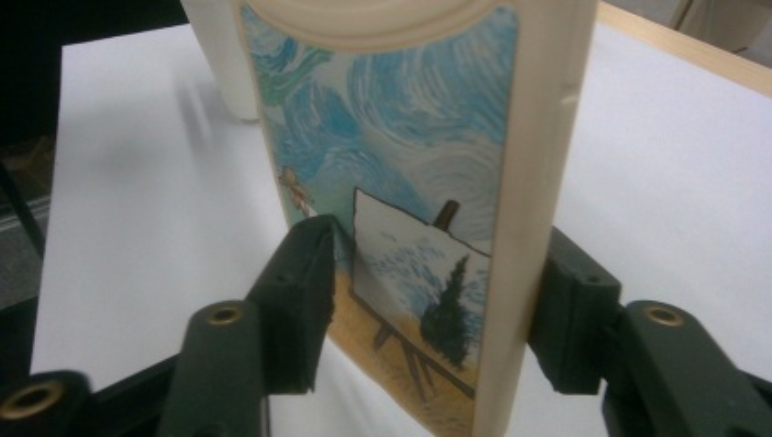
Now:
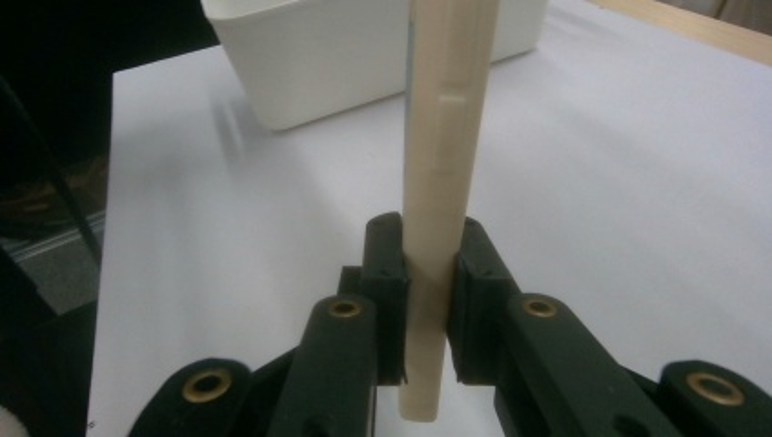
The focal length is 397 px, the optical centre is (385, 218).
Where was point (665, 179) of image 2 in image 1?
[642, 187]
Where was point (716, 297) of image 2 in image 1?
[692, 307]
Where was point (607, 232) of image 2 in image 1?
[587, 239]
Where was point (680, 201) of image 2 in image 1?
[656, 210]
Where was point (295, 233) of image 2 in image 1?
[267, 232]
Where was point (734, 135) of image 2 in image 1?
[705, 147]
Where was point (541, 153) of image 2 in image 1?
hidden
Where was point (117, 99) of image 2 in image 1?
[67, 76]
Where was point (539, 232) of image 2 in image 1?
hidden
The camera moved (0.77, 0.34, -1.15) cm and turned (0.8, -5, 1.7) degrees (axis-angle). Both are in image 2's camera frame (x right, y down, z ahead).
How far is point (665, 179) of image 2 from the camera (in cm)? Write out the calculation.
In image 1: (642, 187)
Lens distortion: small
Corrected for the turn = (642, 187) rotated by (-0.8, 5, -1.7) degrees = (693, 182)
Disparity in x = 693 - 665 = 28 px
Pixels from centre = 693 - 385 = 308 px
Depth = (focal length * move right - pixels from centre * move ahead) / disparity = (397 * 0.77 - 308 * (-1.15)) / 28 = (305.69 - (-354.2)) / 28 = 659.89 / 28 = 23.6 cm
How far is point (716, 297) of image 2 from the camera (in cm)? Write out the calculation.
In image 1: (692, 307)
Lens distortion: small
Corrected for the turn = (692, 307) rotated by (-0.8, 5, -1.7) degrees = (756, 310)
Disparity in x = 756 - 716 = 40 px
Pixels from centre = 756 - 385 = 371 px
Depth = (focal length * move right - pixels from centre * move ahead) / disparity = (397 * 0.77 - 371 * (-1.15)) / 40 = (305.69 - (-426.65)) / 40 = 732.34 / 40 = 18.3 cm
